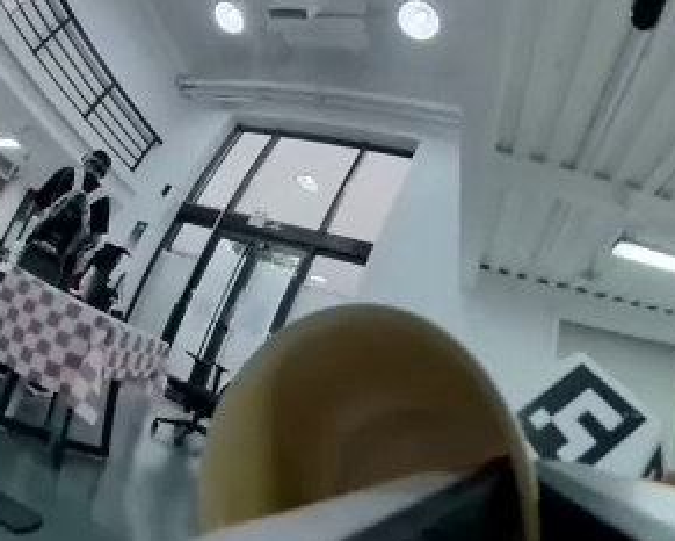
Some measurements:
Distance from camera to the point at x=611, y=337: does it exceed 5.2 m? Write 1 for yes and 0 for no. 0
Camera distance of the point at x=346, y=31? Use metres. about 4.76 m
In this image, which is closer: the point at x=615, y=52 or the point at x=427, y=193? the point at x=615, y=52
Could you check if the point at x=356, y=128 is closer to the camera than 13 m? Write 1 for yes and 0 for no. 1
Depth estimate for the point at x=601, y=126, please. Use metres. about 1.65 m
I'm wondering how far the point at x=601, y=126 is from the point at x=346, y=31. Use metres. about 4.28 m
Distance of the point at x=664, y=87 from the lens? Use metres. about 1.21 m
